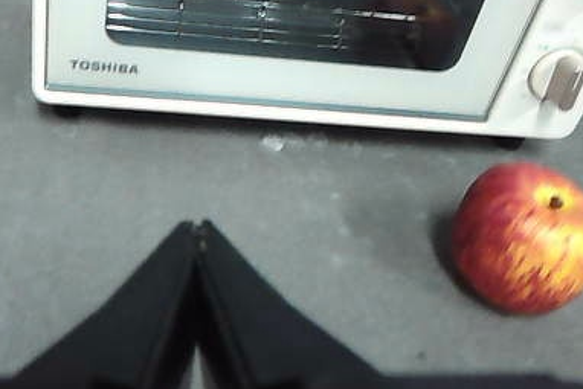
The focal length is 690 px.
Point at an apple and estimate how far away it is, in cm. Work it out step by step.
Location: (530, 238)
Opposite edges: (475, 289), (577, 186)
Span in the image = √((577 - 475)² + (289 - 186)²) = 145 px
Real span ≈ 7.7 cm
Depth = focal length × real span / span in the image = 690 × 7.7 / 145 = 36.6 cm
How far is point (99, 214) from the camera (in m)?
0.389
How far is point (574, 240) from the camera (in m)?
0.339
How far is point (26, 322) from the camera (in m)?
0.324
